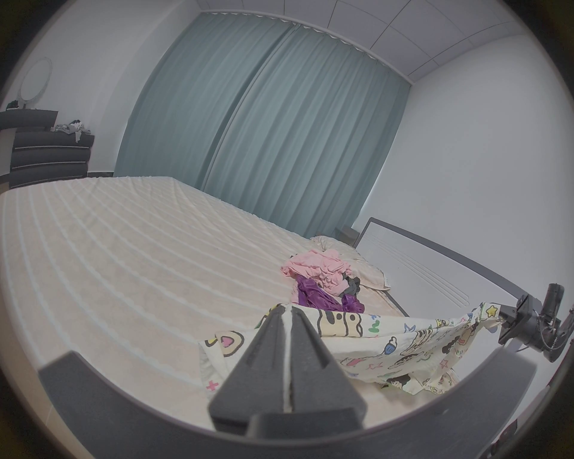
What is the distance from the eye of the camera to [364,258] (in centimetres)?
126.3

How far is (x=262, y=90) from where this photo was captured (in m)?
1.294

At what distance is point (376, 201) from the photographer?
146.8 centimetres

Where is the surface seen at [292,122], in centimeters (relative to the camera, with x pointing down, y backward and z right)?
(-109.6, -140.5, 7.3)

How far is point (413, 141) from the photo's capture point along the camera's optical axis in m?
1.124

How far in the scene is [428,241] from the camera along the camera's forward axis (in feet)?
2.408

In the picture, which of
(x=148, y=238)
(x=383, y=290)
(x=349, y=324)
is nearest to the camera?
(x=349, y=324)

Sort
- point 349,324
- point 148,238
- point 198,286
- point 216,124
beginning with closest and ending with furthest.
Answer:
point 349,324, point 198,286, point 148,238, point 216,124

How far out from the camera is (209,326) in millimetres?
279

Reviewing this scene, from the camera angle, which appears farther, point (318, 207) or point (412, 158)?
point (318, 207)

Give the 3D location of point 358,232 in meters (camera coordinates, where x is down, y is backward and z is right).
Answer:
(0.032, -1.578, 0.785)

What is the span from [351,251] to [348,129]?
4.232ft

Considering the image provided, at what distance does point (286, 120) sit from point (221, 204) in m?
1.075

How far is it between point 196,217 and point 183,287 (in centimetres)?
50.9

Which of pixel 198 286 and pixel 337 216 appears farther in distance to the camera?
pixel 337 216

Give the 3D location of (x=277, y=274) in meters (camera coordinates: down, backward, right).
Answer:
(0.184, -0.620, -0.032)

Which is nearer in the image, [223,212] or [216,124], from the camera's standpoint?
[223,212]

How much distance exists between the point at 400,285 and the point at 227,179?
5.749ft

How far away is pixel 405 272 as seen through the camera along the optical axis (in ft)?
2.650

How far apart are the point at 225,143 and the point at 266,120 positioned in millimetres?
493

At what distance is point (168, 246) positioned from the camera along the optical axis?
1.444 feet

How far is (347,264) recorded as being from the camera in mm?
720

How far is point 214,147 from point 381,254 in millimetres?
1861
